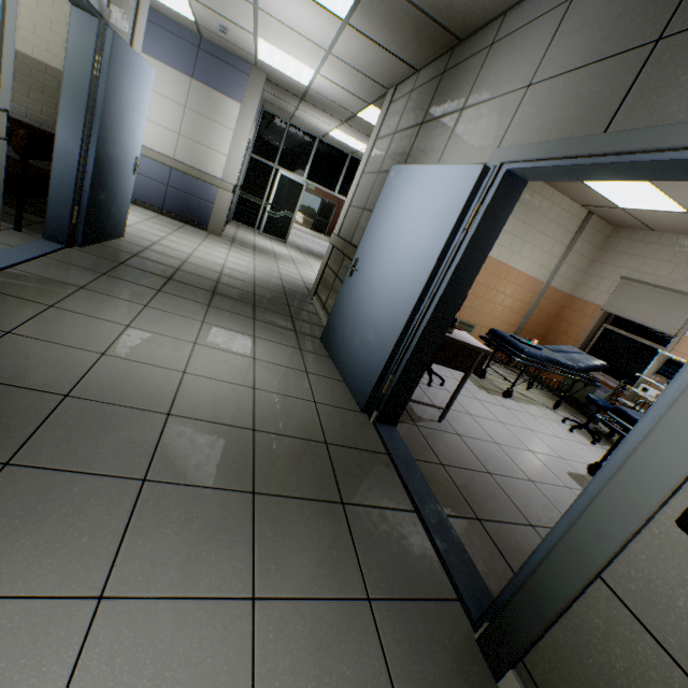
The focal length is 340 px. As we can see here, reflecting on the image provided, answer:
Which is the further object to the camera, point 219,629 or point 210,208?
point 210,208

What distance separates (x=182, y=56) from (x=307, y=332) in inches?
240

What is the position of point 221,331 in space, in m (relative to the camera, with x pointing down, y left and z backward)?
(-0.12, 1.17, -3.29)

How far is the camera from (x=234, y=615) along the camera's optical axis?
48.1 inches

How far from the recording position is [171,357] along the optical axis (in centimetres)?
254

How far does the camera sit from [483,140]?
2.54m

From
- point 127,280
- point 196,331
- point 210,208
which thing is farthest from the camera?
point 210,208

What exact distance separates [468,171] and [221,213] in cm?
642

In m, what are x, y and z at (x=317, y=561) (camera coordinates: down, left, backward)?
(0.97, 0.12, -1.54)

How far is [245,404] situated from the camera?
2381 millimetres

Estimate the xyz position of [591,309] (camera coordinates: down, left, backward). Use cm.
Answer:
(-67, -475, -659)

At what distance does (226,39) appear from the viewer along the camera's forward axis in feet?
19.2

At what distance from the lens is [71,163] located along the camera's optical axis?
10.9 ft

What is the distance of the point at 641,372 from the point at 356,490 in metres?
6.06

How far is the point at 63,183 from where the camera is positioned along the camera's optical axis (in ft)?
11.0

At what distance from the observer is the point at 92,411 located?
1.79 m

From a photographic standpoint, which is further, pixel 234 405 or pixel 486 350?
pixel 486 350

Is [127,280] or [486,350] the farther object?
[127,280]

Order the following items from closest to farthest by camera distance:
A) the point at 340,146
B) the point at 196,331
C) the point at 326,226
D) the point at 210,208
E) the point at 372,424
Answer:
the point at 372,424 < the point at 196,331 < the point at 210,208 < the point at 340,146 < the point at 326,226

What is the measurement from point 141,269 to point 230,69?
16.7 feet

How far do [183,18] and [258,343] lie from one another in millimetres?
6258

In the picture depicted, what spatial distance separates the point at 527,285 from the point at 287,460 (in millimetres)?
6424

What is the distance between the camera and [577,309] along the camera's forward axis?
6.85 meters
